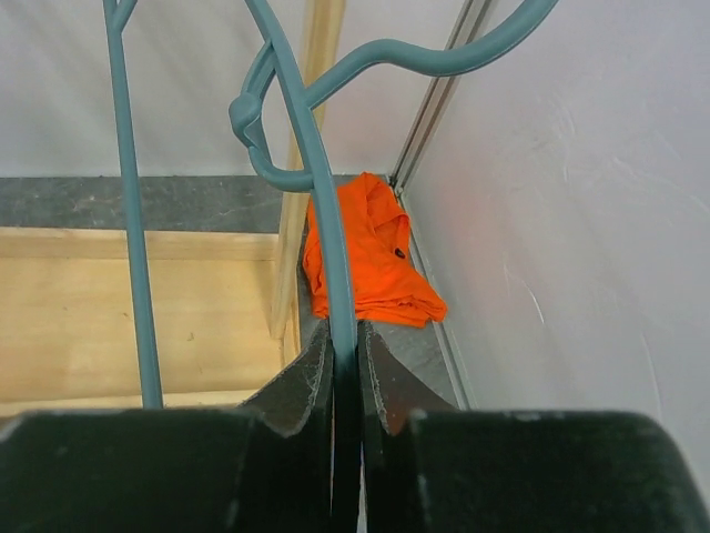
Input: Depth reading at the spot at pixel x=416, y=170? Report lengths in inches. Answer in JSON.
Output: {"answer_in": 30.7}
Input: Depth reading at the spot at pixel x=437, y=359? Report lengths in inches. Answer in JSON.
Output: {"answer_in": 25.0}
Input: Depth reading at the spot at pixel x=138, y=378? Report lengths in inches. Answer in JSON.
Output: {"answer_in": 20.6}
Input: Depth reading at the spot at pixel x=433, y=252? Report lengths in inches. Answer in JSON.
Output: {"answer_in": 29.0}
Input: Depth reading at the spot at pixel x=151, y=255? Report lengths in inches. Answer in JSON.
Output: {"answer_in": 23.7}
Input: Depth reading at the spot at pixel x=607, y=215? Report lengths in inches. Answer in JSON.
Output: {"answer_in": 16.1}
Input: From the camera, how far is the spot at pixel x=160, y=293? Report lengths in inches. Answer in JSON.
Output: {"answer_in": 23.0}
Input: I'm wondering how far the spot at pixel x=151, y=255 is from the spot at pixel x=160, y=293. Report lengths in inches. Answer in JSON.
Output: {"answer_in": 2.3}
